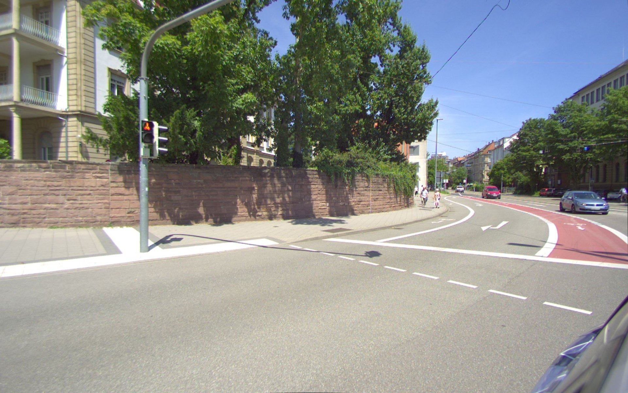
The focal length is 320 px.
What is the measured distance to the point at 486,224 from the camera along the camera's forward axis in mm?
14418

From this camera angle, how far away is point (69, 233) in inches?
403

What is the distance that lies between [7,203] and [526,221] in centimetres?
2109

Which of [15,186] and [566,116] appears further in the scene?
[566,116]

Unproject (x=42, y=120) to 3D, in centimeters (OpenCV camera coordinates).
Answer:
(-1933, -501, 2348)

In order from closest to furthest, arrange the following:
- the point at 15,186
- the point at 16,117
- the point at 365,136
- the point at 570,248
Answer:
the point at 570,248 < the point at 15,186 < the point at 16,117 < the point at 365,136

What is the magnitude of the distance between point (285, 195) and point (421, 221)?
7.09 metres

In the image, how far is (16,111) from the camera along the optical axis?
20.3 metres

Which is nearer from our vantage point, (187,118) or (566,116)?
(187,118)

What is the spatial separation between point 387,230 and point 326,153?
1088 centimetres

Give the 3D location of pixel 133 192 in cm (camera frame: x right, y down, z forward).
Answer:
(-662, -2, 1222)

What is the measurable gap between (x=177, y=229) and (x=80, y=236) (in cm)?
283

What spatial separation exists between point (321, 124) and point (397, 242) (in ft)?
24.5

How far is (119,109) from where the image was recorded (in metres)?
11.9

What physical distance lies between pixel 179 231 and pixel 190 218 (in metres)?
1.92

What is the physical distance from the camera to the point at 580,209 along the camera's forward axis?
68.0 ft

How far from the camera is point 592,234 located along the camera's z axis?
10933 mm

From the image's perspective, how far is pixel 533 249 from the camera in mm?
8294

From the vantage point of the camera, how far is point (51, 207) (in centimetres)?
1140

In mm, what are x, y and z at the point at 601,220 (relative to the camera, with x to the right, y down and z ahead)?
(14146, 1273, 15712)

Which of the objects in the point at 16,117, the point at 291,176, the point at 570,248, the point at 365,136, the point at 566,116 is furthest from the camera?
the point at 566,116

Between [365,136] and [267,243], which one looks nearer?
[267,243]

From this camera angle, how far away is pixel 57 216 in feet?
37.6
